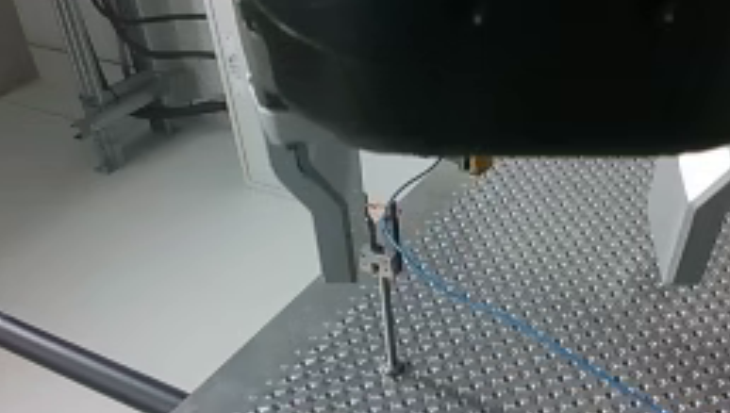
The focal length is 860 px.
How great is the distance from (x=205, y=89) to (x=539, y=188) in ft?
5.881

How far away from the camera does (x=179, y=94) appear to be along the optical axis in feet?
8.551

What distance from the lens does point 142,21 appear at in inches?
94.48

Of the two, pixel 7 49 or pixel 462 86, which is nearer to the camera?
pixel 462 86

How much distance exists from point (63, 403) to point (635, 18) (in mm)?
1872

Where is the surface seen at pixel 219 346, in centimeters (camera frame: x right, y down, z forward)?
(-30.4, 29.4, 184.3)

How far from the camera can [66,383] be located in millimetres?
1842

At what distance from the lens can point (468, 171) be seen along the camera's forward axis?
0.901m

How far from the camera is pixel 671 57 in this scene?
0.083m

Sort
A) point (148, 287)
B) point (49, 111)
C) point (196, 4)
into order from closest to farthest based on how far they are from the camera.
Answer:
1. point (148, 287)
2. point (196, 4)
3. point (49, 111)

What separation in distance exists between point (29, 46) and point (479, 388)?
2723 mm

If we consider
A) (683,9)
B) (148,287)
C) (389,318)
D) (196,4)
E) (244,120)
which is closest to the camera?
(683,9)

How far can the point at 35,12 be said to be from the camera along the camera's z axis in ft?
9.527

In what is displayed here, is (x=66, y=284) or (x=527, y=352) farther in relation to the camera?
(x=66, y=284)

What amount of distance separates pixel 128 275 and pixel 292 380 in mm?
1457

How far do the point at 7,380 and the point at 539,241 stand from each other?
55.48 inches

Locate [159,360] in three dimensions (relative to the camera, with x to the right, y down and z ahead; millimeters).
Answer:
(-422, 320, 1833)

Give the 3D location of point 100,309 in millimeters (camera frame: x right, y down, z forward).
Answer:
(-590, 232, 1998)

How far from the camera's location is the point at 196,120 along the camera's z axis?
2.719m

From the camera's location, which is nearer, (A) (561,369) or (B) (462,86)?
(B) (462,86)

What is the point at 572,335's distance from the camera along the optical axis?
0.726 m

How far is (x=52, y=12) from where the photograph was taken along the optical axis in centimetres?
284.8

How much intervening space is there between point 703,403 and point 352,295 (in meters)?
0.321
